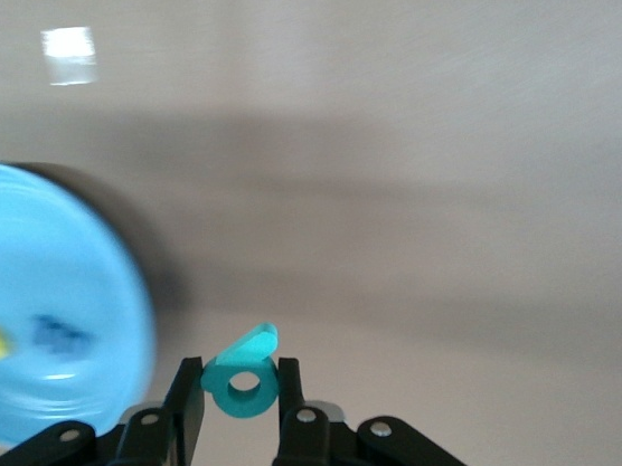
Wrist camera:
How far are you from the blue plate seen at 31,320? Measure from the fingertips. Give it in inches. About 7.6 in
